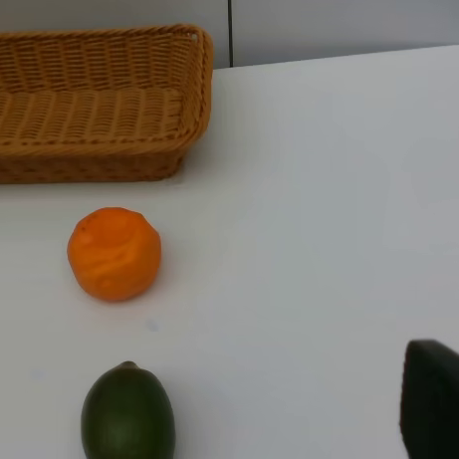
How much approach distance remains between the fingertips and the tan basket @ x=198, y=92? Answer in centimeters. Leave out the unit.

43.9

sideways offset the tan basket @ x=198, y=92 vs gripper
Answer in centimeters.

right 2.1

